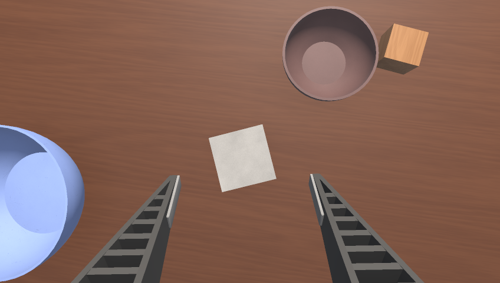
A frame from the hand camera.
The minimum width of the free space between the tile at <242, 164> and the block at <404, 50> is 14.0 cm.
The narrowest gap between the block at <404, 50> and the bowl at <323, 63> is 0.7 cm.
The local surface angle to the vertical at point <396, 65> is 0 degrees.
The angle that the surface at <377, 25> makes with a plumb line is 90 degrees.
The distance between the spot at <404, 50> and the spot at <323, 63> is 8.1 cm.
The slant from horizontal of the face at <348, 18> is 80 degrees.
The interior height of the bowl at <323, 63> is 3.6 cm.
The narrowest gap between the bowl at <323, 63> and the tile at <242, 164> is 5.5 cm.
